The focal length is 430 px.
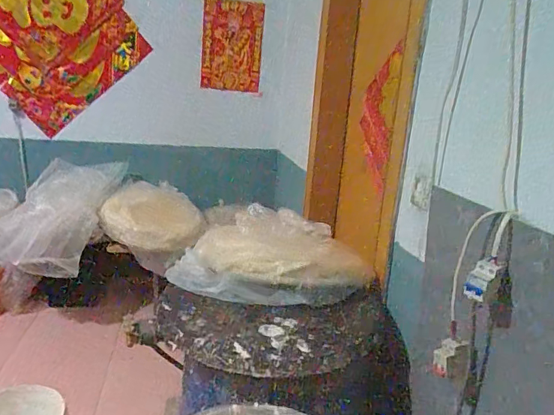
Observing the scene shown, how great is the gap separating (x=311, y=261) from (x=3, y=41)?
7.121 ft

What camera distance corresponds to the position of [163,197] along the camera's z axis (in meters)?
2.482

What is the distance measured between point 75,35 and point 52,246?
3.833 ft

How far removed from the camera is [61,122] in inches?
99.61

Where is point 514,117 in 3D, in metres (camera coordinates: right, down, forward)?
(0.470, -0.178, 0.872)

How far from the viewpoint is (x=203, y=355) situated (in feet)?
3.347

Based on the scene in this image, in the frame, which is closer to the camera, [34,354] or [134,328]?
[134,328]

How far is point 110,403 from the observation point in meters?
2.329

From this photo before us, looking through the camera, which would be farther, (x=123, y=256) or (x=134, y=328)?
(x=123, y=256)

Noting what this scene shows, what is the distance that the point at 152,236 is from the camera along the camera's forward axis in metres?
2.317

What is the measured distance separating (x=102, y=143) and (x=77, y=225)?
56.7 cm

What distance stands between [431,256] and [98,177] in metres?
2.016

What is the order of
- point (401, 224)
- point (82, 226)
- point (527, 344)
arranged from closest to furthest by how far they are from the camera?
point (527, 344)
point (401, 224)
point (82, 226)

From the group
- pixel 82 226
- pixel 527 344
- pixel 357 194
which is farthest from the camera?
pixel 82 226

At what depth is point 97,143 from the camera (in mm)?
2668

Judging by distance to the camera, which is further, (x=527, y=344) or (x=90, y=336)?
(x=90, y=336)

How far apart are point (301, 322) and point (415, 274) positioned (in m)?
0.345

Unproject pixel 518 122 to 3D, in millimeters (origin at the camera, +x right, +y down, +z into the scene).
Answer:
(474, -168, 866)

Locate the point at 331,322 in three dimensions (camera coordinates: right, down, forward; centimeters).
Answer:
(14.4, 30.5, 115.4)

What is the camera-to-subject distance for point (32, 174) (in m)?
2.427

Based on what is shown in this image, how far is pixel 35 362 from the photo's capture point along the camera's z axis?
92.01 inches

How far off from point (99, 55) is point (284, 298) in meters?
1.875

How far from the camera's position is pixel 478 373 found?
0.888m
